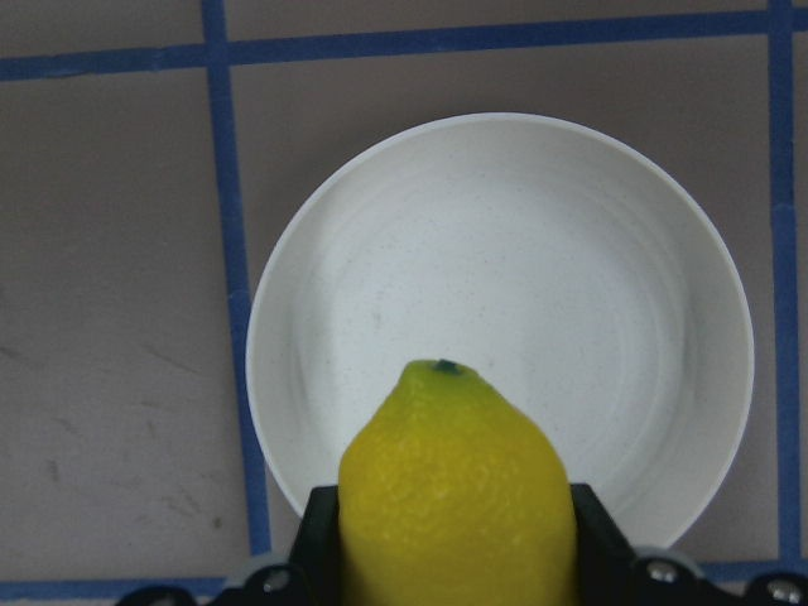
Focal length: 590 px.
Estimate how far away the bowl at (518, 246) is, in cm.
22.6
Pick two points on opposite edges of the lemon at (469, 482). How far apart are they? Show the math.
Actual size ≈ 5.4 cm
Opposite edges: (338, 482), (567, 482)
Size in the image = 567 - 338 = 229 px
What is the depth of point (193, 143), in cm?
25.0
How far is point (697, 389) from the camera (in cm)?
24.0
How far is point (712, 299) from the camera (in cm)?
23.0
